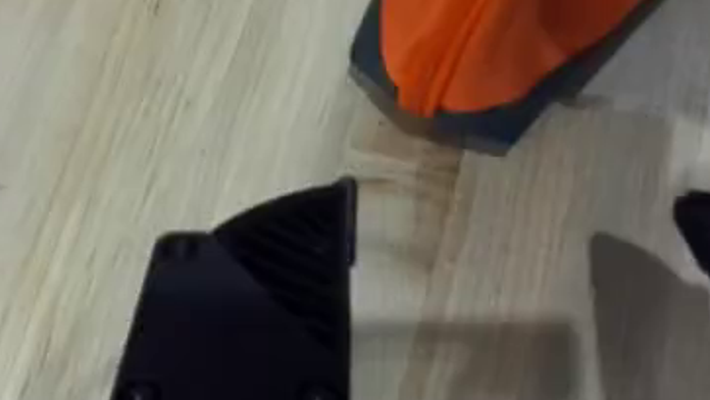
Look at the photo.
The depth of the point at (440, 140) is 29.6cm.
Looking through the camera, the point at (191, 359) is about 13.6cm away.
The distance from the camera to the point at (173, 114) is 30.2cm.
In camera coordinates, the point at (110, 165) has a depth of 29.7cm.
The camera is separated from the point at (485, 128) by 27.9cm.
